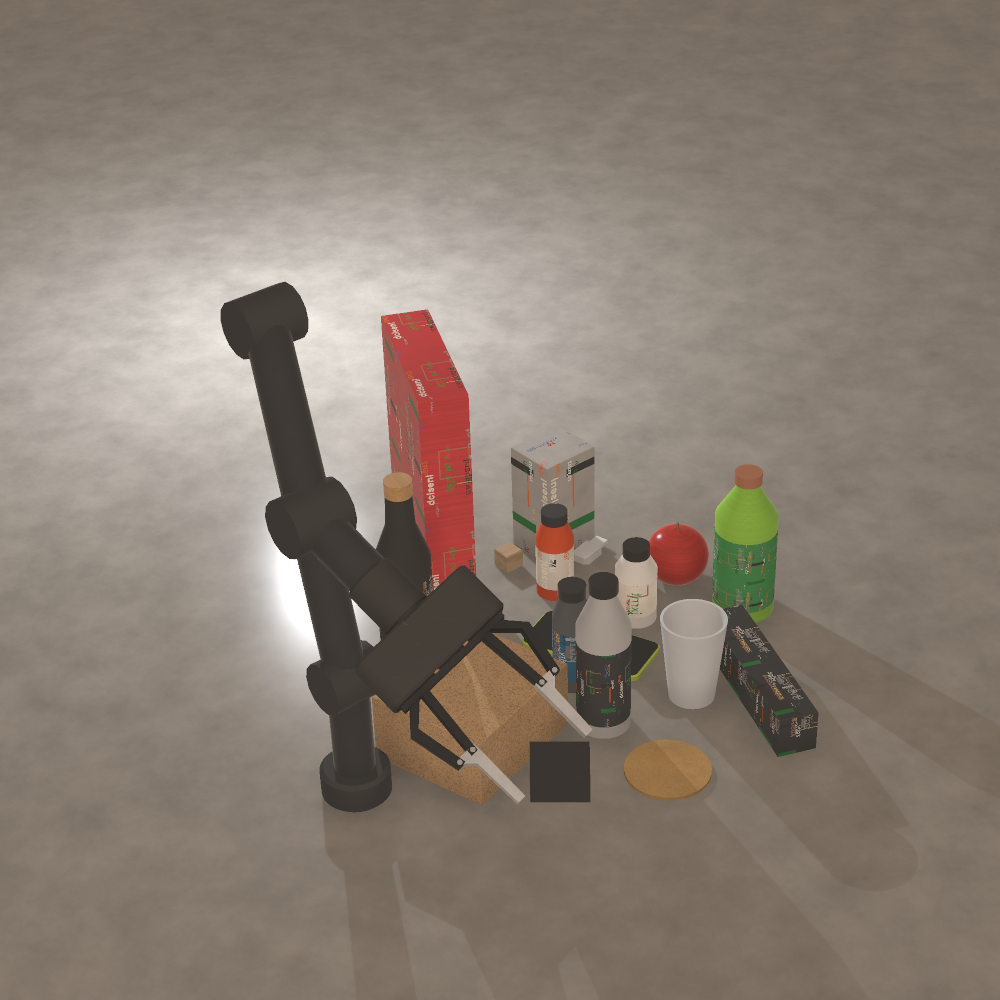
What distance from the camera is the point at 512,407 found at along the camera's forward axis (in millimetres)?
2638

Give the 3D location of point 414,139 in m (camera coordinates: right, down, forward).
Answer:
(-0.144, -0.606, 3.382)

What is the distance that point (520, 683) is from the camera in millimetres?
2029

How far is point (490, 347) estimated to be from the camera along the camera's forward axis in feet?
9.105

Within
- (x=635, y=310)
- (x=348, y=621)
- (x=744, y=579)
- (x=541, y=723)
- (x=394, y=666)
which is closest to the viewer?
(x=394, y=666)

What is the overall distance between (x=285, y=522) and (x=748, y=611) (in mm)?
701

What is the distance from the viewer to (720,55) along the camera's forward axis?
366.3 cm

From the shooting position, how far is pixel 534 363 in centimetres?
273.4

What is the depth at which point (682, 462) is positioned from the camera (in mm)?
2515

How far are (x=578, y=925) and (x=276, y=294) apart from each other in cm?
63.9

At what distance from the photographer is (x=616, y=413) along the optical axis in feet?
8.590

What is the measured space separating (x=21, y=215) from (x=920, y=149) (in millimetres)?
1453

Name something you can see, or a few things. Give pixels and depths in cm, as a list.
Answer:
- bottle [553, 550]: 224.0 cm

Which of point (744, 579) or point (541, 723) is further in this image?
point (744, 579)

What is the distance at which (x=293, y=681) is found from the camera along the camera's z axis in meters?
2.170

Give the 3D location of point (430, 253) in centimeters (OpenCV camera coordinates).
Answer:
(-10.4, -37.0, 302.2)

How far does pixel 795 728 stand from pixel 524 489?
0.461 m

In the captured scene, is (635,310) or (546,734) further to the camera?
(635,310)
